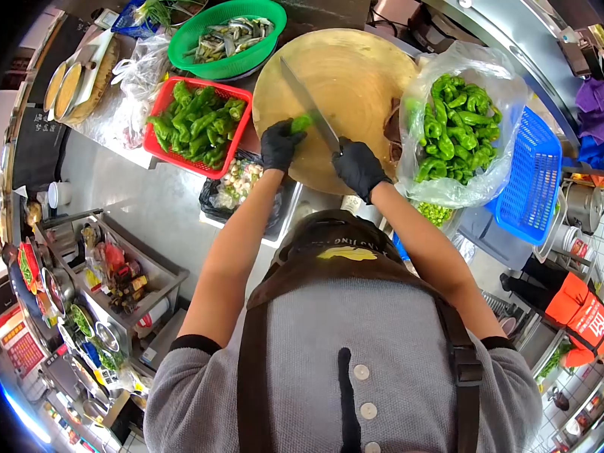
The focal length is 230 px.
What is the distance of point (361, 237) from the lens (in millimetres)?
458

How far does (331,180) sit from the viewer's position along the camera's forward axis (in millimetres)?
505

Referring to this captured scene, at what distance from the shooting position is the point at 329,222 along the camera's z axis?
0.520m

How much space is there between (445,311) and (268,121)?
496mm

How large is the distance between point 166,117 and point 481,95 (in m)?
0.857

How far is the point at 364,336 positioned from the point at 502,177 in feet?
1.507

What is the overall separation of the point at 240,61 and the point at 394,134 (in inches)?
16.02

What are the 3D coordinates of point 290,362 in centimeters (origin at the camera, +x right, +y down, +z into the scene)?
(-1.1, 10.5, 15.9)

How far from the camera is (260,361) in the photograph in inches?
6.39

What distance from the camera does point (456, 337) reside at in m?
0.154

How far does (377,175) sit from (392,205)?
60 millimetres

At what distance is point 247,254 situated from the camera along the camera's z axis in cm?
36.2

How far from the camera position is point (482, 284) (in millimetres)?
1579

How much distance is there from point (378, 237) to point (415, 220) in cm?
14.3

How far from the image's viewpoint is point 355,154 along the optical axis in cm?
36.6

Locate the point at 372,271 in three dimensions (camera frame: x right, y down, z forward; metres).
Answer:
(0.077, 0.049, 0.244)

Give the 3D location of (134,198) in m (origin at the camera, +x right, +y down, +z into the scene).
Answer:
(-1.329, -0.226, 1.484)

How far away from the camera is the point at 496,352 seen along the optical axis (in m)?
0.150
